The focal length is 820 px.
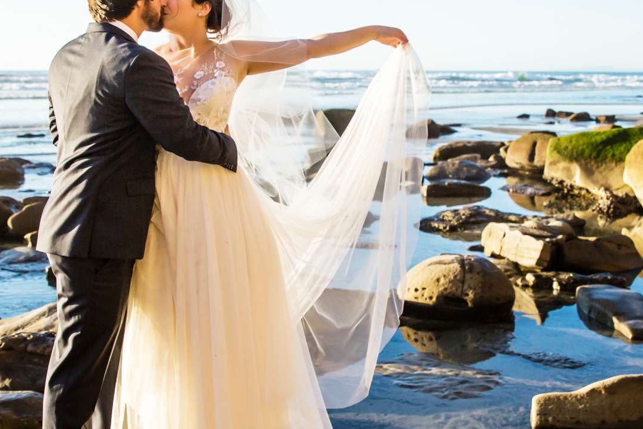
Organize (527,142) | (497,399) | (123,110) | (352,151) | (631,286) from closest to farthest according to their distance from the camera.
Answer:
1. (123,110)
2. (352,151)
3. (497,399)
4. (631,286)
5. (527,142)

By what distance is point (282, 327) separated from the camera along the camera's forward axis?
436 centimetres

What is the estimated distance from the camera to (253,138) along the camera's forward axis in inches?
206

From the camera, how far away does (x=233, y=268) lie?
4.14 m

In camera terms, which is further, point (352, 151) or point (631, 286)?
point (631, 286)

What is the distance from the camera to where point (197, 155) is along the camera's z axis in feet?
12.6

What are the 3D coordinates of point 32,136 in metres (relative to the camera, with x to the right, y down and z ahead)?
(-9.36, -2.60, 27.57)

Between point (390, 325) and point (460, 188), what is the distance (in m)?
10.7

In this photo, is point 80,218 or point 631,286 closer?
point 80,218

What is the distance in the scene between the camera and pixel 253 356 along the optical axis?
4.26 meters

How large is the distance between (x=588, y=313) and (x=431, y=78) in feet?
209

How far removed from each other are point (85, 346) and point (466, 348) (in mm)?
4272

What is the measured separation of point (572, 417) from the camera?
5503 mm

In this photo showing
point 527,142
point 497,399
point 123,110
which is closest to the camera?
point 123,110

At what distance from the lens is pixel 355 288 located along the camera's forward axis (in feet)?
17.1

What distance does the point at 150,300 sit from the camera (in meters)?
4.10

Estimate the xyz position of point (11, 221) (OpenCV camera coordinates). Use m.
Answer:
(-4.49, 0.09, 12.44)

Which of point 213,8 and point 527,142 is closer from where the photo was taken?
point 213,8

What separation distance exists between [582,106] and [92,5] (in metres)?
38.9

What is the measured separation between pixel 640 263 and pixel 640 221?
2802 mm

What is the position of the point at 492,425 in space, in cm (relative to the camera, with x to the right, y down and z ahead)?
(123, 150, 581)

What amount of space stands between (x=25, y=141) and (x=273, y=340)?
23564mm

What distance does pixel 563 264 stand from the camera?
9808 millimetres
